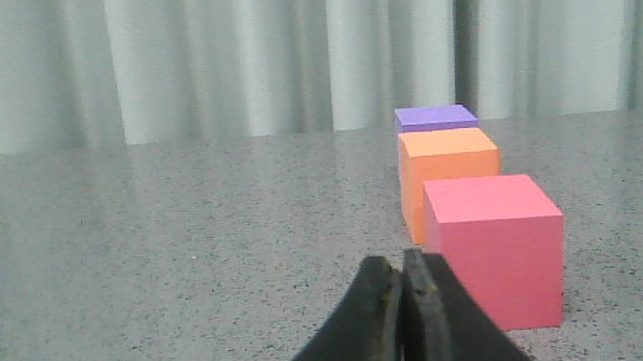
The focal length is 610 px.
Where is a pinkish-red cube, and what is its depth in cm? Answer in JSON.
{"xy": [494, 227], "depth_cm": 28.7}
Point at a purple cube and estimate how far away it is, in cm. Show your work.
Location: (436, 116)
Edges: (395, 120), (473, 115)
Size in pixels = √((473 - 395)² + (120 - 115)²) = 78 px
Real size ≈ 6.3 cm
Distance from the camera = focal length · real size / size in pixels = 610 · 6.3 / 78 = 49.3 cm
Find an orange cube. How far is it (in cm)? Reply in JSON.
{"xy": [457, 152], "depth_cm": 38.8}
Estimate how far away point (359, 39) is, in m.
0.697
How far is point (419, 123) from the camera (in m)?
0.476
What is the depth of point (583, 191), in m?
0.484
